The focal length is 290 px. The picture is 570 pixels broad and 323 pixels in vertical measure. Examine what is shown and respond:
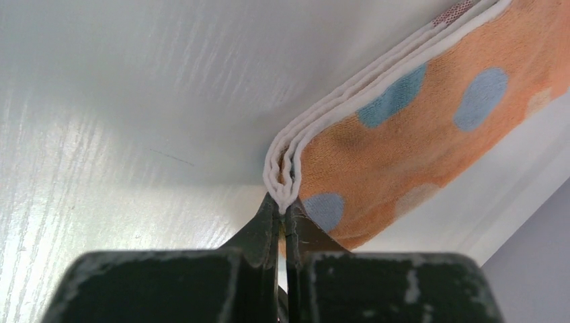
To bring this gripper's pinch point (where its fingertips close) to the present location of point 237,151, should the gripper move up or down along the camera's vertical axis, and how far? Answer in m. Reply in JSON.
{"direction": "up", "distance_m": 0.023}

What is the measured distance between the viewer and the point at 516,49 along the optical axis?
17.9cm

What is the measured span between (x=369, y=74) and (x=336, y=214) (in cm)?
8.8

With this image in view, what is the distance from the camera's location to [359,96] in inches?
5.54

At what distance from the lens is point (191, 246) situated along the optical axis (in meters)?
0.159

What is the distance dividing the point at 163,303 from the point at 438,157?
0.703 feet

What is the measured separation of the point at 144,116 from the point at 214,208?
6.2 cm

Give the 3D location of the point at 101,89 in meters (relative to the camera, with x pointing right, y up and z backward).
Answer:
(-0.062, 0.025, -0.096)

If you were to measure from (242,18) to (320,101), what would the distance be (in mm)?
55

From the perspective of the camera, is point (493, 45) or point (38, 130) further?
point (493, 45)

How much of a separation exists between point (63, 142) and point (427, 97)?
17.4 centimetres

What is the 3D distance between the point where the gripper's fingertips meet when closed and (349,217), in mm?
66

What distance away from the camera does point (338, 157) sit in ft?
0.515

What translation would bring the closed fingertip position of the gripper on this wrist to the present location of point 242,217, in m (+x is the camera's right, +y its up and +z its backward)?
(-0.024, -0.014, -0.017)

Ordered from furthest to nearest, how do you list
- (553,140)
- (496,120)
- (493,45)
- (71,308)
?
(553,140), (496,120), (493,45), (71,308)

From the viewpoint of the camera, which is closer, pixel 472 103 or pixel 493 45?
pixel 493 45

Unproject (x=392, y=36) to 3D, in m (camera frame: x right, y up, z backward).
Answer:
(0.054, 0.064, -0.146)

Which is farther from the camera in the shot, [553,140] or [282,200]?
[553,140]

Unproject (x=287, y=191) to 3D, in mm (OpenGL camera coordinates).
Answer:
(0, -13, -134)

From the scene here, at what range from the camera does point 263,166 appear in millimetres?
152

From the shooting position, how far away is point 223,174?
14.2 cm

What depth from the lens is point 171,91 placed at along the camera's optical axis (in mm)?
108

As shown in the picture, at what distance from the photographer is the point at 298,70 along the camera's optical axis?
13.0 centimetres

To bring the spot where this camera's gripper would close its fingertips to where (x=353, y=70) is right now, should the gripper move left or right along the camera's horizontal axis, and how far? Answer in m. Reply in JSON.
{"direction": "right", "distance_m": 0.035}

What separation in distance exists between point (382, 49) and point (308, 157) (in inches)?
2.63

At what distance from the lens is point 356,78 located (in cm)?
14.5

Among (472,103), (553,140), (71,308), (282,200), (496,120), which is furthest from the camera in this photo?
(553,140)
